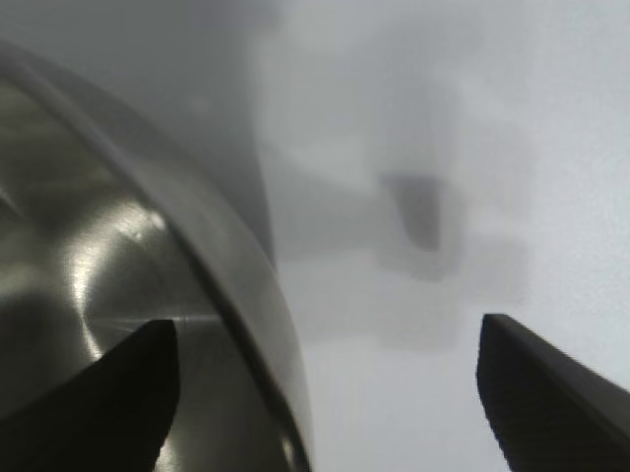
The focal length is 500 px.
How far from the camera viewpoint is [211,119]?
0.561 ft

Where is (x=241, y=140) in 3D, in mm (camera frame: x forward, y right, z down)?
(169, -26, -28)

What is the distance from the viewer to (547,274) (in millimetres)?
158

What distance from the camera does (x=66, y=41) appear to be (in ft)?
0.580

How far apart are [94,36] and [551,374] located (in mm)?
172

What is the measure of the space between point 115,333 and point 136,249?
3.5 centimetres

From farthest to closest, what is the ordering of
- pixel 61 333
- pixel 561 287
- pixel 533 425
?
1. pixel 61 333
2. pixel 561 287
3. pixel 533 425

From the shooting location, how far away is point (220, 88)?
6.64 inches

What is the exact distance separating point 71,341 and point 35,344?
0.050ft

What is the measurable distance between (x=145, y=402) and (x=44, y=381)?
0.125 metres

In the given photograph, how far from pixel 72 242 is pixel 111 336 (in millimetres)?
38

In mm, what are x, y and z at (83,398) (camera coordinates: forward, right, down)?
(84, -39, 29)

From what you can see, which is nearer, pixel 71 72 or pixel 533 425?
pixel 533 425

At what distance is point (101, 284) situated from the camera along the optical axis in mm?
190

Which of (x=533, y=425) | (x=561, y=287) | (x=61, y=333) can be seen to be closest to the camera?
(x=533, y=425)

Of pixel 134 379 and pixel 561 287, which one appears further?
pixel 561 287

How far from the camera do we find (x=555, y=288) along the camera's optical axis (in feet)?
0.519

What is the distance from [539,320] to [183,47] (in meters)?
0.146

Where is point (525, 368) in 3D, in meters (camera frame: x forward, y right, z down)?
(0.097, 0.039, 0.027)

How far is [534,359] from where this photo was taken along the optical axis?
95mm

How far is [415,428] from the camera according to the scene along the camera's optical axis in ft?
0.574

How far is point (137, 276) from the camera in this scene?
0.186m
